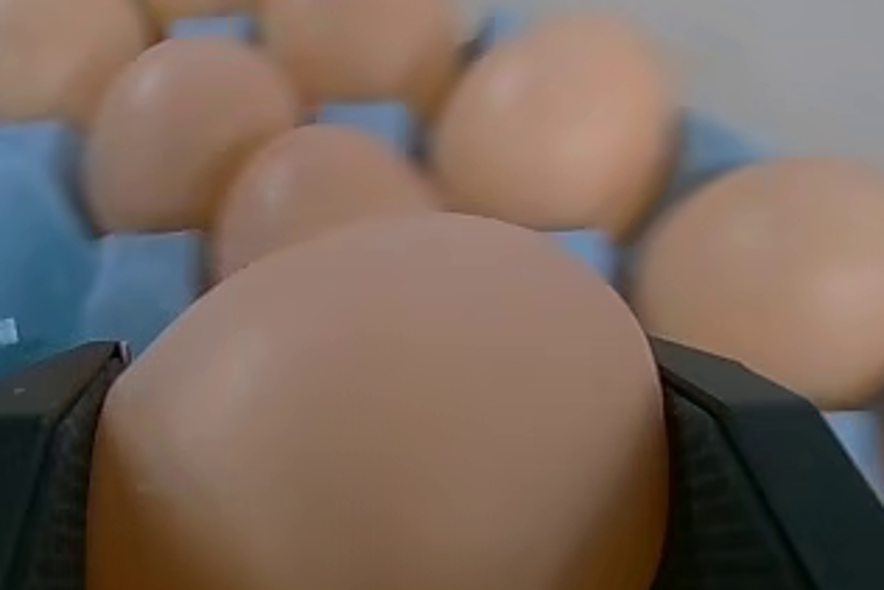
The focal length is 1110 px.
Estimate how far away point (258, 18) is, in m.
0.248
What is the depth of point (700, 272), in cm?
17.9
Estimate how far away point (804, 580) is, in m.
0.063
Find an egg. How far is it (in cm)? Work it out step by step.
Position in the image: (376, 507)
Endpoints: (90, 497), (664, 497)
Apparent size = 664 − 90 = 574 px
Real size ≈ 4.3 cm
Distance from the camera = focal length × real size ÷ apparent size = 1110 × 4.3 ÷ 574 = 8.3 cm
